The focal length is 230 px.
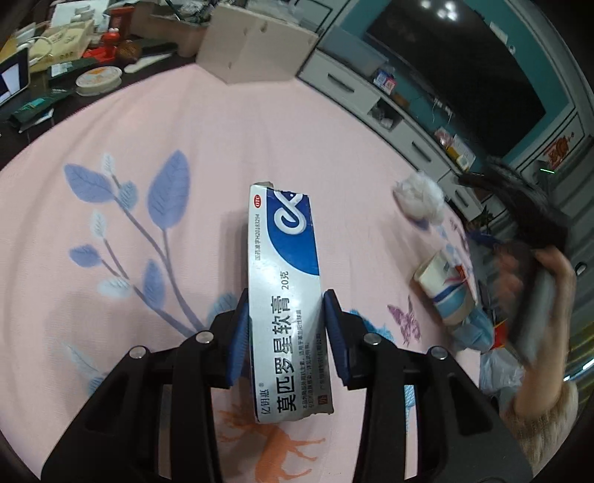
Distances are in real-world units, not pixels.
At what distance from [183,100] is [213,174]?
12.5 centimetres

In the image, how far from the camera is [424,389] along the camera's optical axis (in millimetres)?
54

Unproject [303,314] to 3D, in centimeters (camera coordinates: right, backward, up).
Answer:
(0.8, -10.7, -3.7)

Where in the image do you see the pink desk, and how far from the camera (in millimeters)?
[222, 123], 215 millimeters

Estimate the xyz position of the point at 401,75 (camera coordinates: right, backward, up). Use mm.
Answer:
(926, -1321, 1333)

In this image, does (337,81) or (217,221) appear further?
(337,81)

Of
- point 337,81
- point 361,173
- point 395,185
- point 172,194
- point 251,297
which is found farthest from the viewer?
point 337,81

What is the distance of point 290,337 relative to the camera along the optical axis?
0.330ft

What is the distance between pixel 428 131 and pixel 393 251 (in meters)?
1.823

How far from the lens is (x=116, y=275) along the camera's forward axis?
0.105m

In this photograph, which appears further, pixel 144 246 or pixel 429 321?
pixel 429 321

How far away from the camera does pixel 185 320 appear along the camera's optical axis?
0.378 ft

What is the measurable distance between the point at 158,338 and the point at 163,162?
13.2cm

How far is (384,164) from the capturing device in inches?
14.44

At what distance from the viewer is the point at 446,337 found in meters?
0.224

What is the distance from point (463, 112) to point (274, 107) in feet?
6.666

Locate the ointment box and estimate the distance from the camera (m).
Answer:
[286,293], 0.110 m

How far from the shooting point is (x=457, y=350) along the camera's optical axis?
0.218 meters

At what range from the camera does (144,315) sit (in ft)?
0.342
